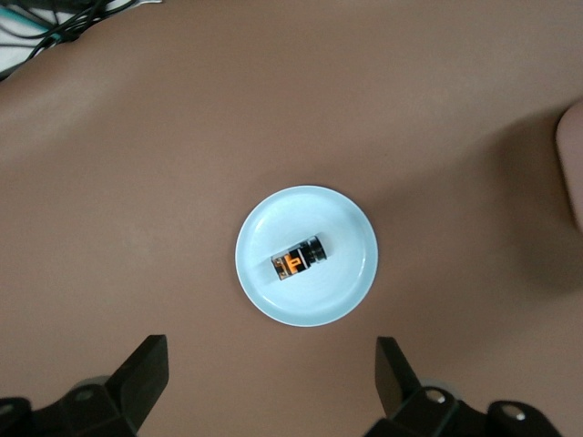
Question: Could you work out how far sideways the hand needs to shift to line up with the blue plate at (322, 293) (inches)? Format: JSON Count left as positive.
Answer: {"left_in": -1.9}

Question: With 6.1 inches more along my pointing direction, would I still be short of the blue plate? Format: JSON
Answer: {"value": true}

